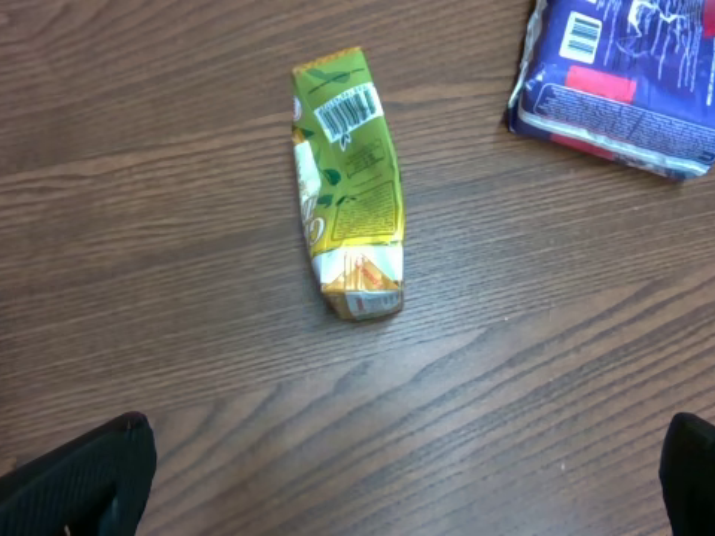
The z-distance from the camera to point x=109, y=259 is 11 in.
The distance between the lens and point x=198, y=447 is 10 in.
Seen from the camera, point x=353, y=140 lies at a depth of 9 in.
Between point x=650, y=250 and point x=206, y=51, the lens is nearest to point x=650, y=250.
